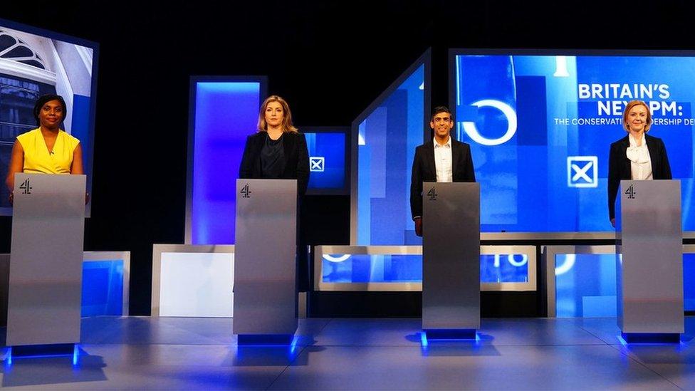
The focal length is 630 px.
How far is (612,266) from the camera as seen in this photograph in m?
4.84

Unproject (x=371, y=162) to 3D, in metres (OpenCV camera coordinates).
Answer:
(0.21, -0.29, 5.46)

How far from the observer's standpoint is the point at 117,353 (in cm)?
321

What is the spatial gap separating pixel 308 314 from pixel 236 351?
62.6 inches

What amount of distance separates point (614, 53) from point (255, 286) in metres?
3.75

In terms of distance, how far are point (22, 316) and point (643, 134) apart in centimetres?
365

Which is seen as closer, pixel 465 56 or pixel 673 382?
pixel 673 382

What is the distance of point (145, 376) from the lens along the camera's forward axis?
268cm

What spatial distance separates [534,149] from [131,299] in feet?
12.1

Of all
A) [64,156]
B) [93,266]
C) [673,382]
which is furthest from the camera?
[93,266]

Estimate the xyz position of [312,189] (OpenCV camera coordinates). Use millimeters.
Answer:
(-311, -50, 5527)

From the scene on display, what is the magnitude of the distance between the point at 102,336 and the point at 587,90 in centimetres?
419

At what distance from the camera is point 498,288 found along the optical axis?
4844 mm

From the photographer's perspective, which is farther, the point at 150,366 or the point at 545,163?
the point at 545,163

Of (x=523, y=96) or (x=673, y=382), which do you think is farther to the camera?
(x=523, y=96)

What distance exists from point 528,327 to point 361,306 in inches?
50.0

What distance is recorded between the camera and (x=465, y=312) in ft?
11.8

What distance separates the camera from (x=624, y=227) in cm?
347

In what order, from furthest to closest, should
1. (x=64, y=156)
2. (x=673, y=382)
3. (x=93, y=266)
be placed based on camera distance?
1. (x=93, y=266)
2. (x=64, y=156)
3. (x=673, y=382)

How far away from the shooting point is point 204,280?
16.3 feet

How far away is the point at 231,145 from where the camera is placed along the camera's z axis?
541 centimetres

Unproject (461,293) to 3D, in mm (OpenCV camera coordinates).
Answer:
(651, 559, 3584)

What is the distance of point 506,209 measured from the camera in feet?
17.0
